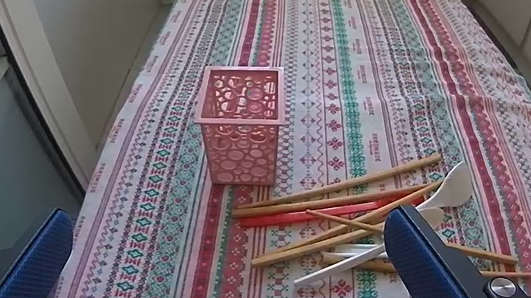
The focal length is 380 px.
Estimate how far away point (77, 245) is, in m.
0.338
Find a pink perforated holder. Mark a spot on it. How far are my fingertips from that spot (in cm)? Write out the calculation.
Where the fingertips would meet: pixel (229, 197), depth ~ 13.1 cm
Pink perforated holder: pixel (235, 144), depth ~ 34.4 cm
Ahead = object depth - fingertip depth = 34.4 - 13.1 = 21.3 cm
Right of the fingertips ~ 0.6 cm
Down from the fingertips ~ 0.6 cm
Distance = sqrt(ahead**2 + right**2 + down**2) = sqrt(21.3**2 + 0.6**2 + 0.6**2) = 21.3 cm
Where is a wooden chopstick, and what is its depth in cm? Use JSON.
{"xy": [411, 166], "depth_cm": 38.2}
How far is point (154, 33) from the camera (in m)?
1.248
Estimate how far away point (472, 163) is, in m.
0.378
